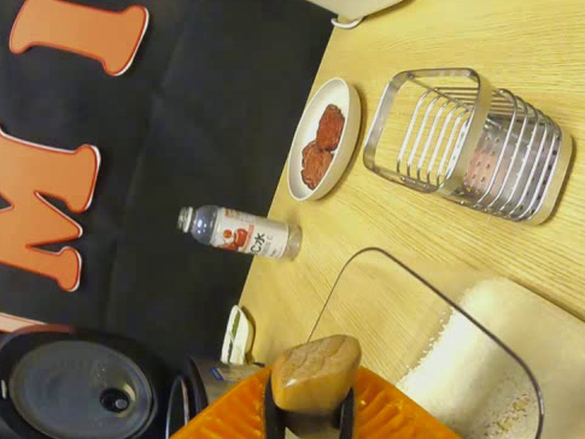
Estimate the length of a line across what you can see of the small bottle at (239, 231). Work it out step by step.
Real size ≈ 18.0 cm
Opposite edges: (179, 219), (299, 243)
Size in pixels = √((299 − 179)² + (243 − 219)²) = 122 px
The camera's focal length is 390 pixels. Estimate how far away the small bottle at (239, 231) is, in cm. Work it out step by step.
Distance = focal length × real size / size in pixels = 390 × 18.0 / 122 = 57.5 cm
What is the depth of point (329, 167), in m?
0.48
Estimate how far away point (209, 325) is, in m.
0.83
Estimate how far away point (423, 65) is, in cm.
38.4
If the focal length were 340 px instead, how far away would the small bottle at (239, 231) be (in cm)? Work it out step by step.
Distance = focal length × real size / size in pixels = 340 × 18.0 / 122 = 50.2 cm
